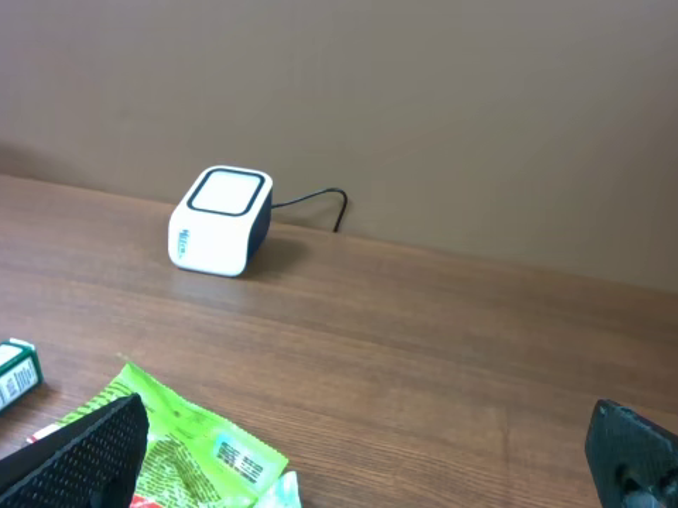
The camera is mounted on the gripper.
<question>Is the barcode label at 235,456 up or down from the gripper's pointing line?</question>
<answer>down</answer>
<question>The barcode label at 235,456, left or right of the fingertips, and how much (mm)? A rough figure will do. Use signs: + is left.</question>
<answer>+77</answer>
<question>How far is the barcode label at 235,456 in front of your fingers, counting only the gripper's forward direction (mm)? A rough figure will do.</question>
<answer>119</answer>
